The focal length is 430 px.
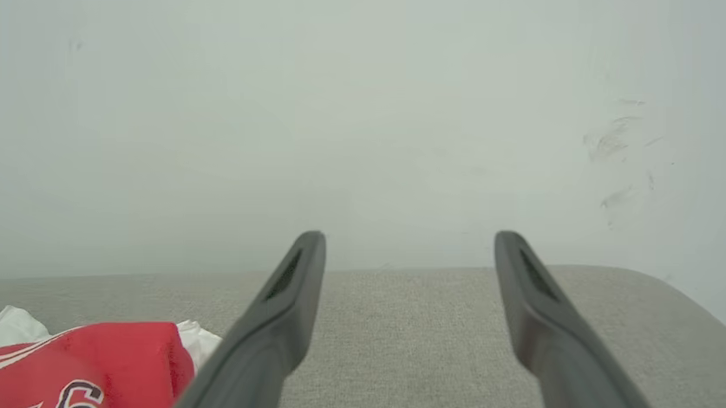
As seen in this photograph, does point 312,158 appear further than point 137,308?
Yes

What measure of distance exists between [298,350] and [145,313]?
0.374 metres

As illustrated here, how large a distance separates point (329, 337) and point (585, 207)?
466mm

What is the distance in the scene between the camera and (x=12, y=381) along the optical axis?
0.254m

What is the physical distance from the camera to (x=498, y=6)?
1.769ft

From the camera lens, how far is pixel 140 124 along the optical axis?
0.615 m

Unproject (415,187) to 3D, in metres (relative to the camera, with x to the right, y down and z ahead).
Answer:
(0.078, -0.025, 0.621)

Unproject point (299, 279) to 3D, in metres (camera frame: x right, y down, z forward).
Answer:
(-0.014, 0.016, 0.093)

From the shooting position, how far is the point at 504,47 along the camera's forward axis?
21.81 inches

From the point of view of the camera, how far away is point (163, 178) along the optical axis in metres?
0.639

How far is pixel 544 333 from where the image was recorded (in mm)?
73

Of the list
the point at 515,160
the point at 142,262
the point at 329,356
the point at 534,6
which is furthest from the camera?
the point at 142,262

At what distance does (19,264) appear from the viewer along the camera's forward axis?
2.304 feet

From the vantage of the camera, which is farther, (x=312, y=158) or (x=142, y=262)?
(x=142, y=262)

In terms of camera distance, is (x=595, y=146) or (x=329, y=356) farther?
(x=595, y=146)

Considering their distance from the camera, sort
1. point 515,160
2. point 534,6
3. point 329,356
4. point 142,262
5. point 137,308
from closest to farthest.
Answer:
point 329,356
point 137,308
point 534,6
point 515,160
point 142,262

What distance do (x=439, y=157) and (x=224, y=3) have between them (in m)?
0.343

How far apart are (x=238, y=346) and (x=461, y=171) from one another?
563 mm

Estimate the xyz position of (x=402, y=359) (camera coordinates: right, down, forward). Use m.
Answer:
(0.030, 0.120, 0.320)

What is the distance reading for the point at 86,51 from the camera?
0.589m

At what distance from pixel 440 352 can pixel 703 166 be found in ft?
1.816

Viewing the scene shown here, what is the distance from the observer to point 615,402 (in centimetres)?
5.8

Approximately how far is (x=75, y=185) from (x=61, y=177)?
0.072 ft
